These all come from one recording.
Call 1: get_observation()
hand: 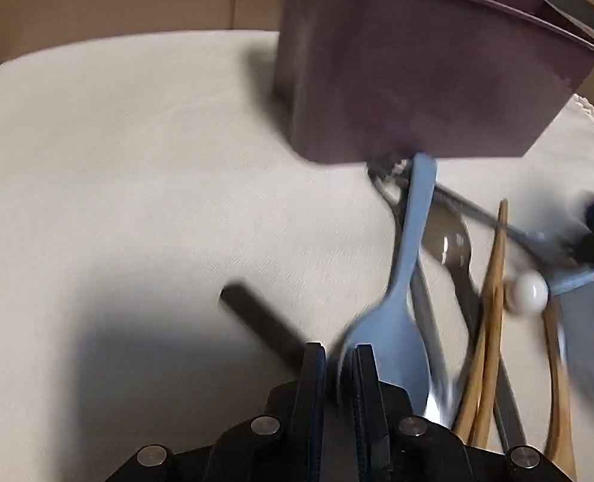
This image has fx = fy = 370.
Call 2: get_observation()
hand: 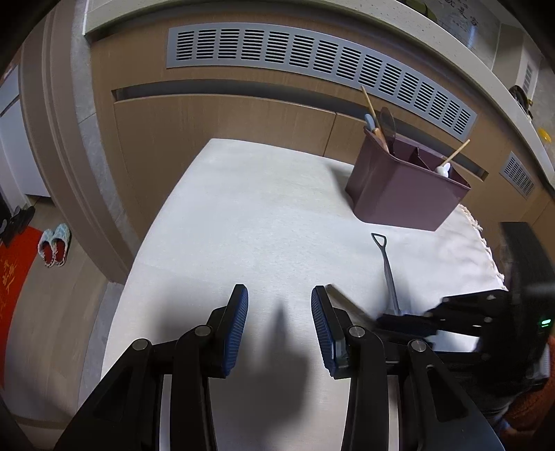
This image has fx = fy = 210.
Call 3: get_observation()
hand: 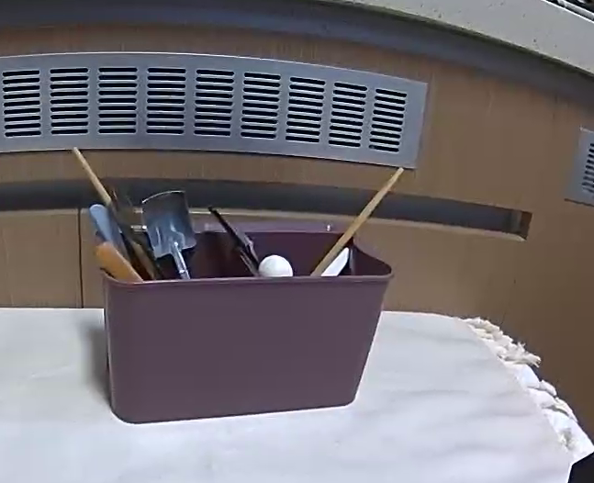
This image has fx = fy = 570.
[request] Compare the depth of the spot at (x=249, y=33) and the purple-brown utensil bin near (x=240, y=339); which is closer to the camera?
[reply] the purple-brown utensil bin near (x=240, y=339)
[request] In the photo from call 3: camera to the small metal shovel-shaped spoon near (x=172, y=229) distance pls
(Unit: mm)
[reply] 379 millimeters
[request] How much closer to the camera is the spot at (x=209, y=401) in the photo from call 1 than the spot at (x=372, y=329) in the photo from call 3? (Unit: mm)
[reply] 267 millimeters
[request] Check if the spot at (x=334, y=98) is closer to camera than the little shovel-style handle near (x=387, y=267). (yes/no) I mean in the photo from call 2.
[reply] no
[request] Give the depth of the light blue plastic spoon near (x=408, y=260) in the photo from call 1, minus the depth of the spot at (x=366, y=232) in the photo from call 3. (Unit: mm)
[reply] -368 millimeters
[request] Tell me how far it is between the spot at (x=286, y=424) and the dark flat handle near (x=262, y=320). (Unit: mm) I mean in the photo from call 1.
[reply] 63 millimeters
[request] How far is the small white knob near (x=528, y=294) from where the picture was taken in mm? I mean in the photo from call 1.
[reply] 150 millimeters
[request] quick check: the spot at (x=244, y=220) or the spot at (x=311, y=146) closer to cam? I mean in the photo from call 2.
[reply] the spot at (x=244, y=220)
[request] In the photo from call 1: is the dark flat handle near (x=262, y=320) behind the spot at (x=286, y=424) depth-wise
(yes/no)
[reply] yes
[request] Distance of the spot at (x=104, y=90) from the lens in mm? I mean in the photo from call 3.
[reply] 418 millimeters
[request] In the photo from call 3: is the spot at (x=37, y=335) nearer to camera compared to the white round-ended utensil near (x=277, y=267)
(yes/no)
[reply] no
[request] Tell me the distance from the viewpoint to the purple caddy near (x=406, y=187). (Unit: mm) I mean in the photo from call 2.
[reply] 228 millimeters
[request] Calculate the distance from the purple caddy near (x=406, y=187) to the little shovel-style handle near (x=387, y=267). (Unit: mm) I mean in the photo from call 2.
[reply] 103 millimeters
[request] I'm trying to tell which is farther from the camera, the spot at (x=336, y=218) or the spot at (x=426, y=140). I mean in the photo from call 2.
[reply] the spot at (x=426, y=140)
